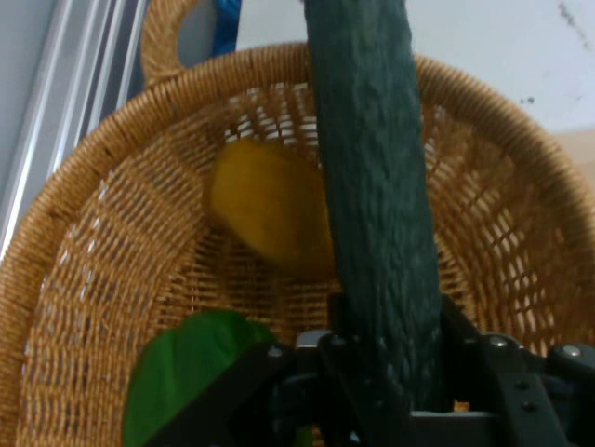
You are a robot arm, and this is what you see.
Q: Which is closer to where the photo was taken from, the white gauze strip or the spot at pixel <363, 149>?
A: I can't spot any white gauze strip.
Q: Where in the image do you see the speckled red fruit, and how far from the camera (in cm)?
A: There isn't a speckled red fruit in this view.
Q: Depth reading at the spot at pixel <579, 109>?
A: About 31.4cm.
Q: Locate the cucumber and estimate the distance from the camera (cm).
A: <376, 187>, 14.4cm
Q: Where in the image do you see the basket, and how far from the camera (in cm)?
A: <83, 306>, 28.7cm
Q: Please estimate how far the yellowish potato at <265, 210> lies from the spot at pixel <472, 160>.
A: The distance is about 9.6cm.
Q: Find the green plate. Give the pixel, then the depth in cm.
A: I don't see a green plate.
